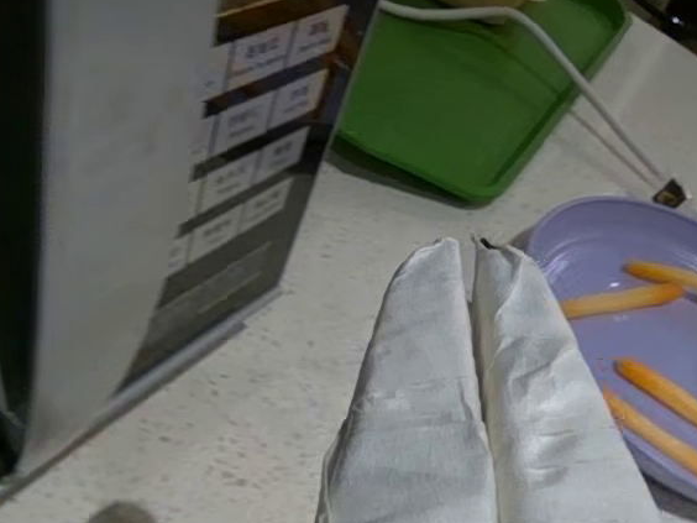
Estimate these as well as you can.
Query: what is distance of the green tray at <472, 88> to the camera
(in cm)
Result: 49.5
Query: What's the z-distance of the point at <289, 325> from the camera (cm)?
Result: 34.4
Query: depth from camera for the point at <45, 126>
(in cm)
Result: 12.4
Query: Is the point at <405, 210> farther from the camera than the point at <682, 119>, or is it the other way around?
Result: point at <682, 119>
Query: Taking depth into account, what's the distance between the point at <623, 212> and the green tray at <472, 88> (cm)?
Result: 12.4
